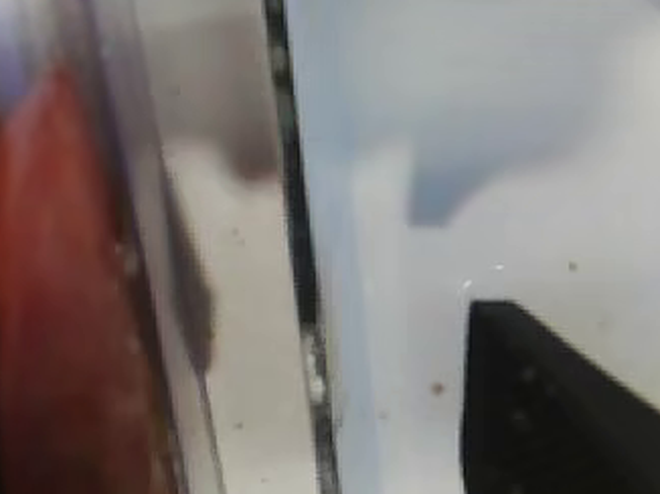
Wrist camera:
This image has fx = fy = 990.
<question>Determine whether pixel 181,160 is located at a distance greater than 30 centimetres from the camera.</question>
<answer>No</answer>
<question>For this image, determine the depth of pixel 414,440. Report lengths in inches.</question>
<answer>Pixel 414,440 appears at a camera distance of 7 inches.</answer>
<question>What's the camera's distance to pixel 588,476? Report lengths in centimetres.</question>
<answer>The distance between the lens and pixel 588,476 is 9 centimetres.</answer>
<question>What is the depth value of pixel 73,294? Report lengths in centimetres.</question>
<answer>The distance between the lens and pixel 73,294 is 10 centimetres.</answer>
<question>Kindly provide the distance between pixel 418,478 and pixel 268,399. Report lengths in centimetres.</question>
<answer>Pixel 418,478 and pixel 268,399 sit about 3 centimetres from each other.</answer>
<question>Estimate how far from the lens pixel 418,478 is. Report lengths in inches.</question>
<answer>The distance between the lens and pixel 418,478 is 7 inches.</answer>
